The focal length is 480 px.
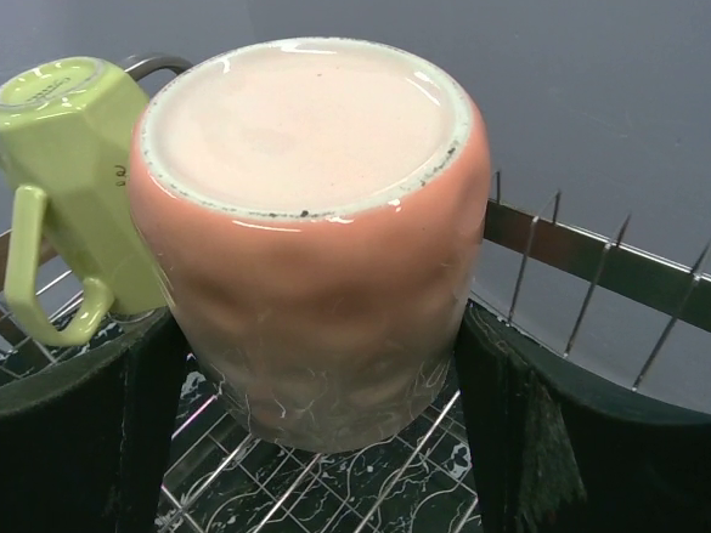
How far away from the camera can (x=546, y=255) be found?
0.782 ft

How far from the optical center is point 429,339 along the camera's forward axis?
114 millimetres

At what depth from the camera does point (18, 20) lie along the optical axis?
556mm

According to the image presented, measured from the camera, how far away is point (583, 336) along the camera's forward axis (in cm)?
55.3

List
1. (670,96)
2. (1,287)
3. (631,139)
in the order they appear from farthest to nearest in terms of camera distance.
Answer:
(631,139)
(670,96)
(1,287)

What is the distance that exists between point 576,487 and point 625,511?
11 mm

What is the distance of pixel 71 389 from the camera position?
0.081m

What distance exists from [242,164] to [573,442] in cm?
7.7

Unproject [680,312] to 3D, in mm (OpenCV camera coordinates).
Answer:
(131, 19, 192)

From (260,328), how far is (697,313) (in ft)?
0.583

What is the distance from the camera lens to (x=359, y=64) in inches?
4.61

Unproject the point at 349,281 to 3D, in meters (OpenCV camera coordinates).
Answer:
(-0.001, 0.003, 0.088)

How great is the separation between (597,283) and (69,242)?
246mm

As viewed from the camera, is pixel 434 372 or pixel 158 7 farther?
pixel 158 7

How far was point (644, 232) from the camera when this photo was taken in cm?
43.2

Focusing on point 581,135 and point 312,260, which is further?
point 581,135

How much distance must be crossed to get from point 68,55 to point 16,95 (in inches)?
19.63

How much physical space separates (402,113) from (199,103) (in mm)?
46

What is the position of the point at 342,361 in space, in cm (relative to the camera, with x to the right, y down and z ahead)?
(-0.3, 2.1, 10.5)

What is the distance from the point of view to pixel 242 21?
2.381 feet

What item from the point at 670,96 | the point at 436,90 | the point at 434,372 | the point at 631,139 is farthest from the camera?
the point at 631,139

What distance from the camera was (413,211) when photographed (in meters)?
0.087

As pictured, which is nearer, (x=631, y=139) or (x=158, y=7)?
(x=631, y=139)
